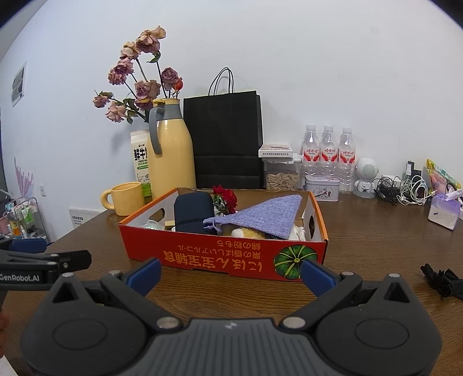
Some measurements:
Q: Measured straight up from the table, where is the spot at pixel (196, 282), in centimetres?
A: about 0.0 cm
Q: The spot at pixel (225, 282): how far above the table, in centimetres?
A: about 0.0 cm
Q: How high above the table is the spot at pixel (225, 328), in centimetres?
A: about 15.4 cm
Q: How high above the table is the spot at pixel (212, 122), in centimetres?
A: about 23.5 cm
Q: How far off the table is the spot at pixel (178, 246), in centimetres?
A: about 4.7 cm
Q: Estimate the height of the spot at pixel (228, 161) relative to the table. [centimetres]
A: about 10.7 cm
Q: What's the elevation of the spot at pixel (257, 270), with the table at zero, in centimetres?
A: about 2.0 cm
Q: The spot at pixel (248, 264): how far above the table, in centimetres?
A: about 2.8 cm
